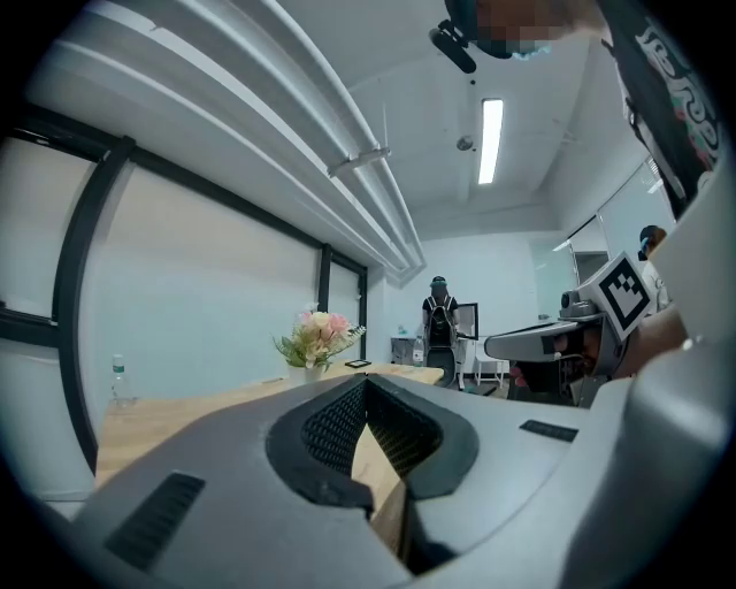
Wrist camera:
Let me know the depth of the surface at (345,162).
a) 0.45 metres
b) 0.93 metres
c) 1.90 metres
b) 0.93 metres
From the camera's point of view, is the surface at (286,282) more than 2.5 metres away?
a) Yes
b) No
b) No
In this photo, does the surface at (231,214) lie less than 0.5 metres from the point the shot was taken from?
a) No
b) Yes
a) No
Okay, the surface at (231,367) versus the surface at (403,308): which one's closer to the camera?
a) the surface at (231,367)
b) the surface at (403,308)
a) the surface at (231,367)
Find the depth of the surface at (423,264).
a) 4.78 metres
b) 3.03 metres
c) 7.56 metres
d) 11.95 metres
b) 3.03 metres
